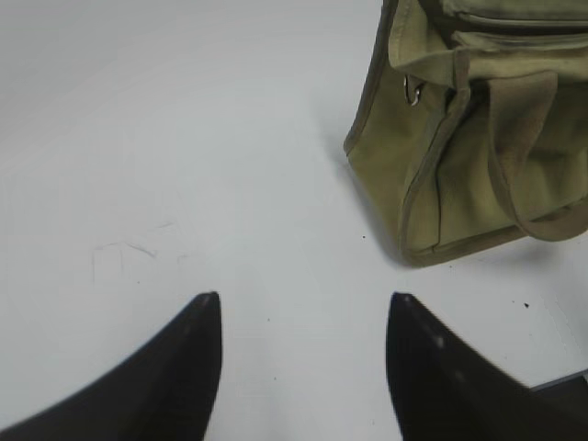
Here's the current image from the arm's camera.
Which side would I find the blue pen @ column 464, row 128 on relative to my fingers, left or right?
Not in the image.

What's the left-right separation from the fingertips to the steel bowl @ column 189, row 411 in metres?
Not visible.

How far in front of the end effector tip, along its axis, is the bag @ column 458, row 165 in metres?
Around 0.186 meters.

